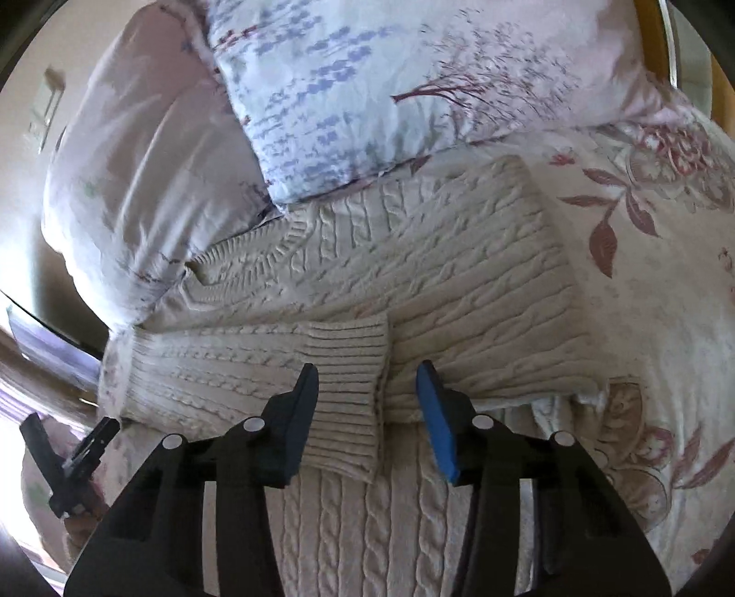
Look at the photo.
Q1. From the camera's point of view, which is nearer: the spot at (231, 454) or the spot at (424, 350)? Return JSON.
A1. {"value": "spot at (231, 454)"}

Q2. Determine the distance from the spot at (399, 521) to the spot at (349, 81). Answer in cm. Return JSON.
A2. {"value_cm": 26.4}

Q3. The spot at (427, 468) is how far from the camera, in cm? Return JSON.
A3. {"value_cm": 11.2}

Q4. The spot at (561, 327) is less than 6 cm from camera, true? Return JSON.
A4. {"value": false}

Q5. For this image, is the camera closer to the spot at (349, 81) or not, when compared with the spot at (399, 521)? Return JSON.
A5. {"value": false}

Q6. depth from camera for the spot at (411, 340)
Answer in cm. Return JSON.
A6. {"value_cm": 13.9}

